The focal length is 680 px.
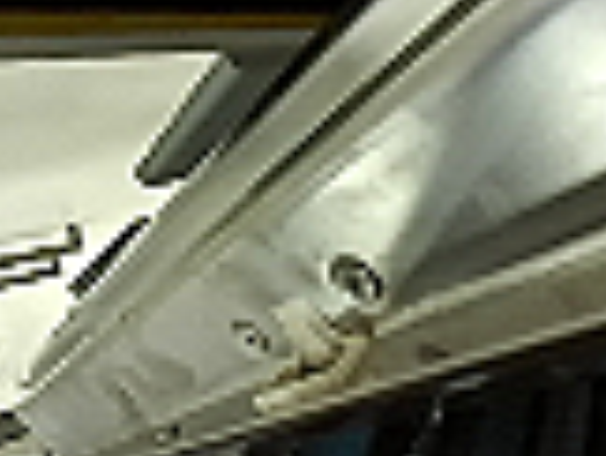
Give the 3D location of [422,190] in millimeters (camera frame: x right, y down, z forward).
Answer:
(32, -10, 177)

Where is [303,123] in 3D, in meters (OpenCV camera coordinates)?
(0.000, -0.032, 0.205)

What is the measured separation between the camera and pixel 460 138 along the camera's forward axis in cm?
16.2

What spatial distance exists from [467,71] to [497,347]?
6.6 centimetres

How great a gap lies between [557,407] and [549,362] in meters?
0.011

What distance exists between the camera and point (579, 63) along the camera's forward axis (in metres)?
0.134

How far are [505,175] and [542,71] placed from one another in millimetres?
28

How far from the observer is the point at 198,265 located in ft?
0.857

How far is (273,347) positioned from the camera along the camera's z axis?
24.8 cm

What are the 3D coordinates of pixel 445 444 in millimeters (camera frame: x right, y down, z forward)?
(37, 56, 176)

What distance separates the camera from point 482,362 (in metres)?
0.162

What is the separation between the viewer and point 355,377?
206mm

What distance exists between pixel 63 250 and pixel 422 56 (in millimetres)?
660

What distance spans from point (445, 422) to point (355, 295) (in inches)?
1.97

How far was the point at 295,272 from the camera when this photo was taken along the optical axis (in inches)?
8.84

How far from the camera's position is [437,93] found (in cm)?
16.1

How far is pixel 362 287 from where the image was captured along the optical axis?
0.674 feet
